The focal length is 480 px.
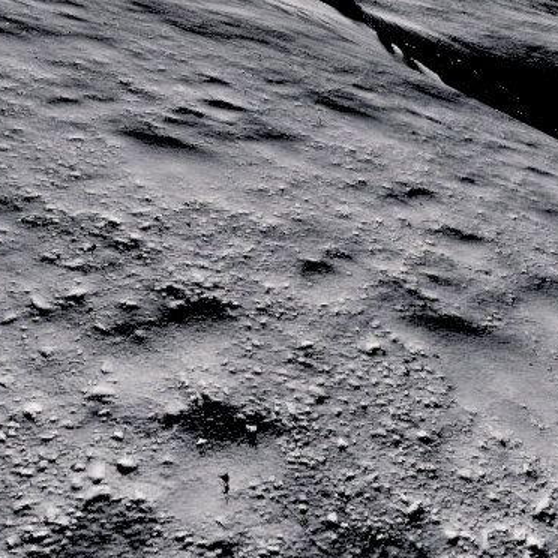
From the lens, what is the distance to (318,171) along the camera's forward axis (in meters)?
6.42

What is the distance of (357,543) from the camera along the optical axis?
8.58ft

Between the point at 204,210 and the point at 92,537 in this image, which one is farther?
the point at 204,210

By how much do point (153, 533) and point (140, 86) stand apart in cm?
658

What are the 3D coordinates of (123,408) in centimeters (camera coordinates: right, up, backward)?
(-94, -80, -301)

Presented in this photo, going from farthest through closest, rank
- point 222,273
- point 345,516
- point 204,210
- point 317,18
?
1. point 317,18
2. point 204,210
3. point 222,273
4. point 345,516

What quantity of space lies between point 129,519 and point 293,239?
3.08 metres

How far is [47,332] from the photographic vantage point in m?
3.37

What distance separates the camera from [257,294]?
163 inches

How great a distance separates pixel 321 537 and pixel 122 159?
14.5 ft

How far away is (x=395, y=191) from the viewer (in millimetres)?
6484

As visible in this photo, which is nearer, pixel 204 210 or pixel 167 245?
pixel 167 245

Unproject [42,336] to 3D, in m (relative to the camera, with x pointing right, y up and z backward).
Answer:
(-1.56, -0.39, -3.33)

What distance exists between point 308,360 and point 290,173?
322 cm

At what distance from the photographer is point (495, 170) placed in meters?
8.17

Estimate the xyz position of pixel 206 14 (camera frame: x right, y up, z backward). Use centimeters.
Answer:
(-179, 670, -1243)

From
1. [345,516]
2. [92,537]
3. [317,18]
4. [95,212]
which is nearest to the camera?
[92,537]

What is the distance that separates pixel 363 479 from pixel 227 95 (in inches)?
265

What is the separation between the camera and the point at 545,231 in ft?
21.6

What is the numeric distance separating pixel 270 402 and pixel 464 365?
69.9 inches

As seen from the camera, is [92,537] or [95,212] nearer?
[92,537]

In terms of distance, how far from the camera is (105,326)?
11.5 feet

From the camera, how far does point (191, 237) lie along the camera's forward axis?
15.0 ft
